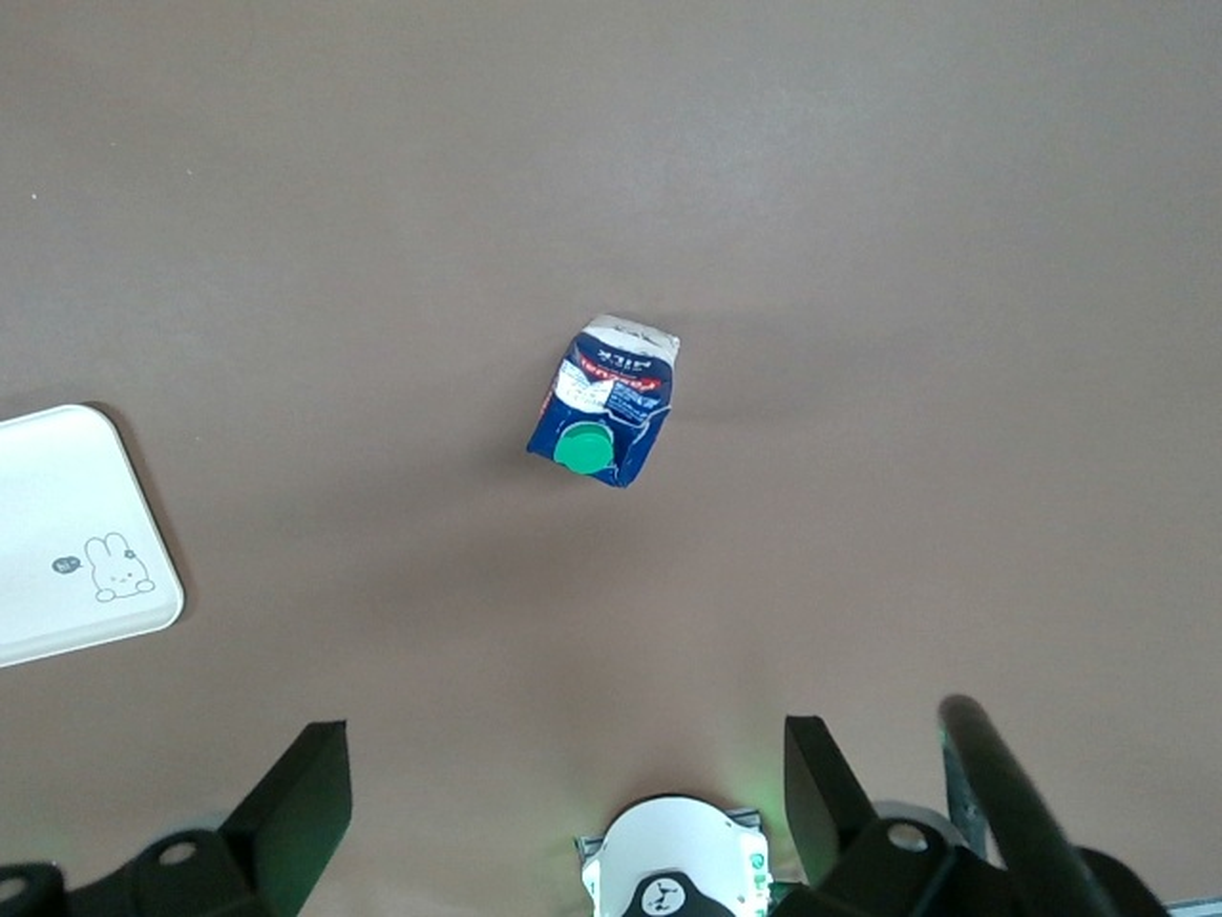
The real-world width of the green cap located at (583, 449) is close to 3.3 centimetres.
